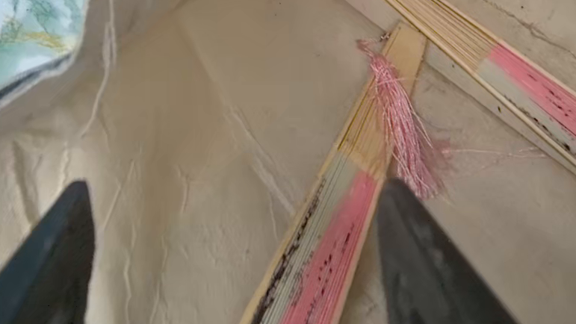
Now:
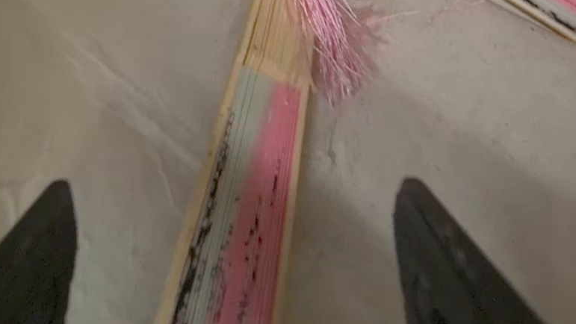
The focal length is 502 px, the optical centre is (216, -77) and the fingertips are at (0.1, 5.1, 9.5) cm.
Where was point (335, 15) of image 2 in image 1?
[413, 135]
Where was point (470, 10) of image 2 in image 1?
[532, 161]
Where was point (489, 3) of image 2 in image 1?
[552, 159]
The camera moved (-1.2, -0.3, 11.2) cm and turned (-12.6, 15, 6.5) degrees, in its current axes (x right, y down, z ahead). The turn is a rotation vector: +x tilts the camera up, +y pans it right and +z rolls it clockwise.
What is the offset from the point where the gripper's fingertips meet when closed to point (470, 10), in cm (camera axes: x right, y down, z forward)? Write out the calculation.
Same point in image 1: (532, 161)
Lens distortion: small
With the camera's turn undone = (532, 161) rotated by (12.6, -15, -6.5) degrees = (372, -6)
Parallax in x = 372 − 470 = -98 px
Pixels from centre = 372 − 216 = 156 px
Depth = (focal length × move right − pixels from centre × move ahead) / parallax = (502 × (-1.2) − 156 × 11.2) / (-98) = (-602.4 − 1747.2) / (-98) = -2349.6 / (-98) = 24.0 cm
Right of the camera ≈ 12.1 cm
Down from the camera ≈ 3.9 cm
Offset = (right, down, depth) − fingertips = (12.1, 3.9, 24.0) − (0.1, 5.1, 9.5) = (12.0, -1.2, 14.5) cm
Would the fingertips close on that exact spot? no
